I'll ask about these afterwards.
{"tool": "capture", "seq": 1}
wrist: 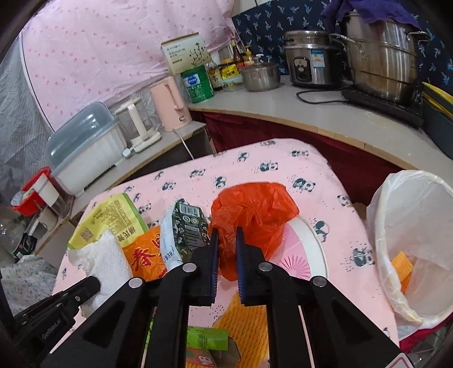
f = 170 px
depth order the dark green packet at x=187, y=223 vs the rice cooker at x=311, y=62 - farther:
The rice cooker
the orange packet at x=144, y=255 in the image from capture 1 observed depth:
20.6 cm
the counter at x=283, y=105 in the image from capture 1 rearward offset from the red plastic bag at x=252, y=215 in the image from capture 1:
33.4 cm
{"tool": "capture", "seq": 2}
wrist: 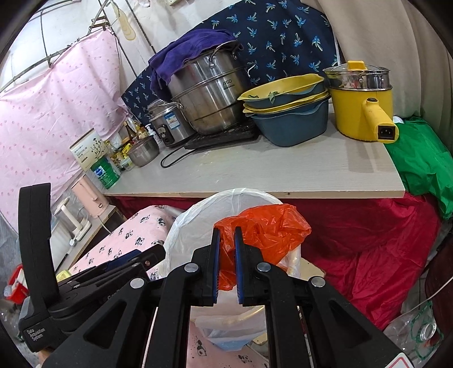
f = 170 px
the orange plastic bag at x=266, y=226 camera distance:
14.0 cm
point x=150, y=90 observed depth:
95.7 cm
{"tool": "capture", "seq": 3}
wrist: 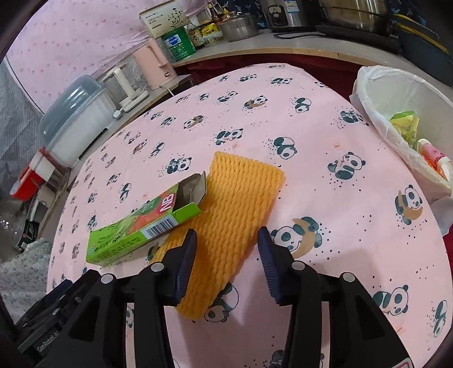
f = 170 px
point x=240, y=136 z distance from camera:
19.7 cm
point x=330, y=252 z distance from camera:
9.8 cm
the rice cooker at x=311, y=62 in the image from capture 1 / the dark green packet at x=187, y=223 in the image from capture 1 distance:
68.7 cm
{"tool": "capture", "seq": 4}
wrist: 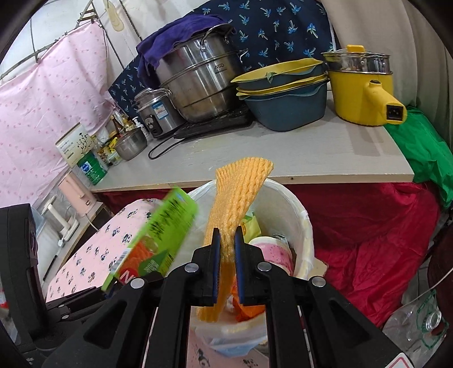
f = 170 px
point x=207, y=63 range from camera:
39.4 cm
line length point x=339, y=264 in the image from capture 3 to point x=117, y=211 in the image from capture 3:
25.6 cm
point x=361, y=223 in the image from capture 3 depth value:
9.6 cm
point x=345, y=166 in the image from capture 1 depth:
35.9 cm
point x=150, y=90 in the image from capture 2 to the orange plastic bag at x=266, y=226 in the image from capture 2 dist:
120.5 cm
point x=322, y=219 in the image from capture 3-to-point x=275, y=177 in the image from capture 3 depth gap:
3.0 cm
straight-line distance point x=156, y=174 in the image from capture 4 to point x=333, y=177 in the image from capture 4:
44.5 cm
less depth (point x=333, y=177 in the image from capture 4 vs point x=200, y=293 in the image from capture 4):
Point x=200, y=293 in the image from capture 4
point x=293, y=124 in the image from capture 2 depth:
35.0 cm
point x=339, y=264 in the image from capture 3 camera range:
9.0 cm
